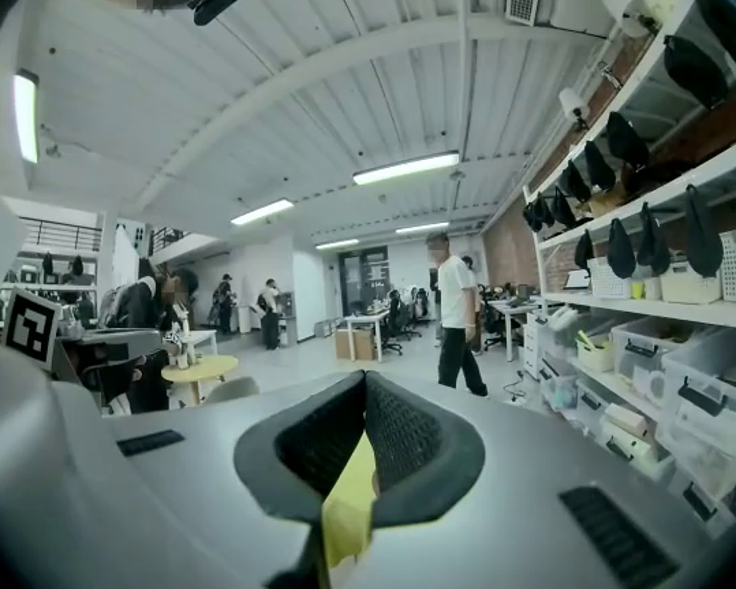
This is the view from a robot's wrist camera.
which one is more distant pixel x=362, y=161 or pixel x=546, y=373 I'd go with pixel x=362, y=161.
Could you estimate how far pixel x=531, y=371 is from the camera? It's 195 cm away.
How much more distant than pixel x=295, y=138 is pixel x=352, y=194? It's 148 cm deeper.
What's the camera's distance to pixel x=296, y=175? Pixel x=296, y=175 sits about 250 cm away.
